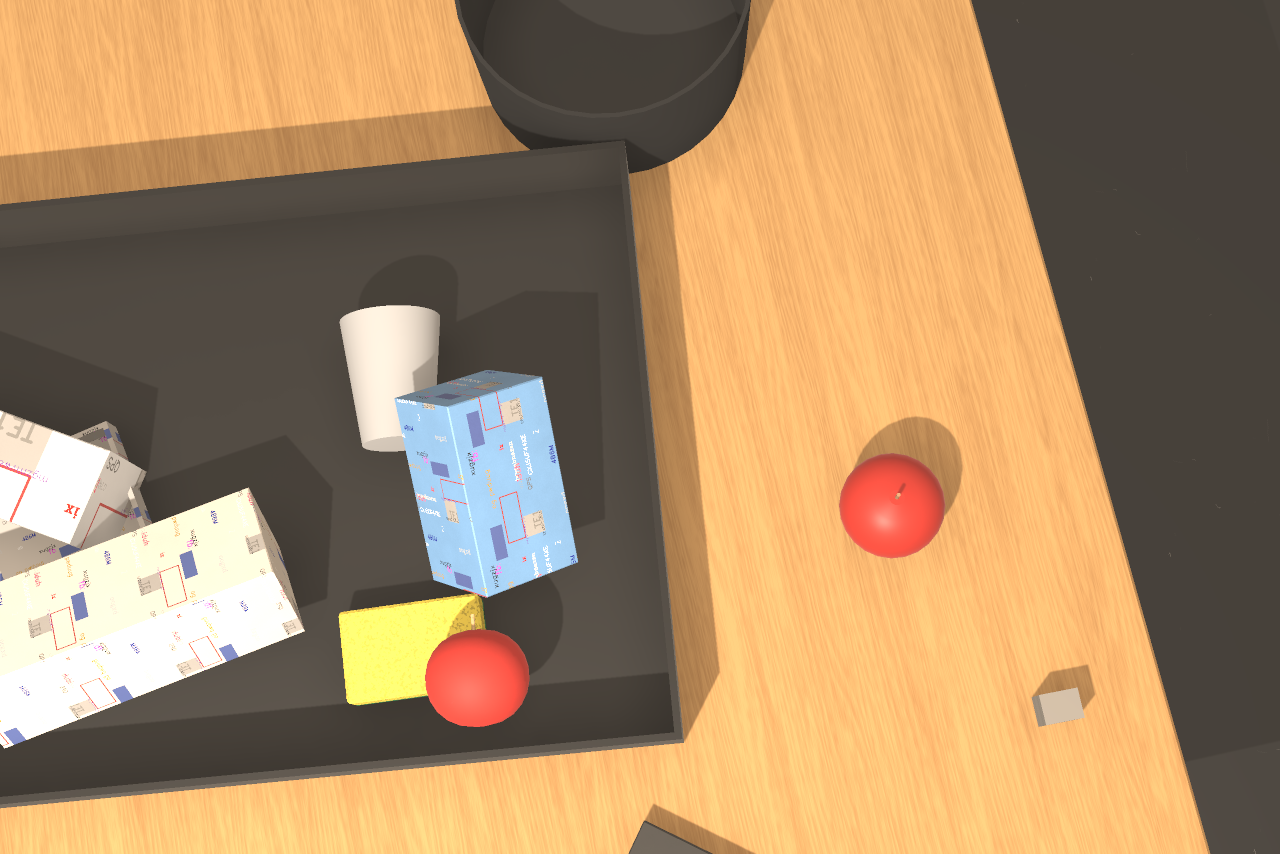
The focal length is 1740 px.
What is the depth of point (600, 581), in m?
1.185
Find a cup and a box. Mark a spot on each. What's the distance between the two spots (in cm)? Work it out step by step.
Cup: at (388, 366), depth ≈ 115.6 cm
Box: at (487, 481), depth ≈ 108.9 cm
Offset across the image ≈ 10.3 cm
Depth offset = 115.6 - 108.9 = 6.7 cm
Total distance = √(offset across the image² + depth offset²) = √(10.3² + 6.7²) = 12.3 cm
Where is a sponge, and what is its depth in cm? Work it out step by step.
Location: (399, 645)
Opposite edges: (408, 603), (421, 696)
Apparent size = √((421 - 408)² + (696 - 603)²) = 94 px
Physical size ≈ 6.2 cm
Depth = focal length · physical size / apparent size = 1740 · 6.2 / 94 = 114.8 cm
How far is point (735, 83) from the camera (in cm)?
123.0
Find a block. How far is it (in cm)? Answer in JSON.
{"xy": [1058, 707], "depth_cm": 113.1}
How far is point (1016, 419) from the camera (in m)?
1.200
